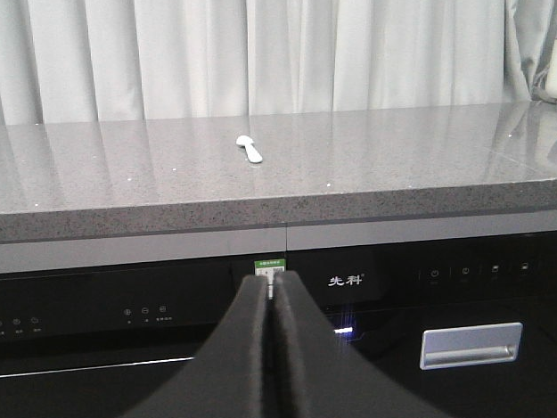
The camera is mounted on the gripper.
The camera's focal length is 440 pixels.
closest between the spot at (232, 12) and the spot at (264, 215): the spot at (264, 215)
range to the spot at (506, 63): 121.5 cm
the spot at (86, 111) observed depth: 113.1 cm
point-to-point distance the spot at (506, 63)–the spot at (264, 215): 97.1 cm
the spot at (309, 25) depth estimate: 110.3 cm
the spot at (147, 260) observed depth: 61.1 cm
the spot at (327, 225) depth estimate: 62.1 cm
